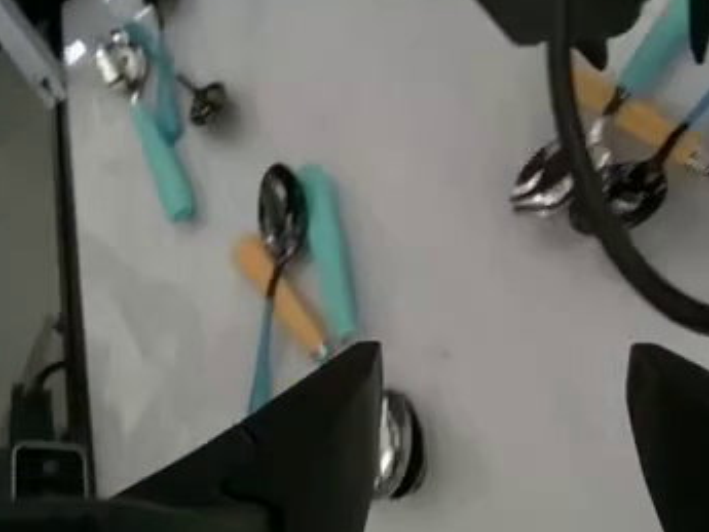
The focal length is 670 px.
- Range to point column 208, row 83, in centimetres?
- approximately 48.3 centimetres
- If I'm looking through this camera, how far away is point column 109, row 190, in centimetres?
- approximately 49.5 centimetres
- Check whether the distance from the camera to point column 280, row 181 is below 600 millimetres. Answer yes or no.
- yes
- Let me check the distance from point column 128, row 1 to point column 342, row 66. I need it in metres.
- approximately 0.242 metres
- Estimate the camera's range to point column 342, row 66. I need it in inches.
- approximately 16.8 inches
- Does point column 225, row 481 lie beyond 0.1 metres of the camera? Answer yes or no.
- no
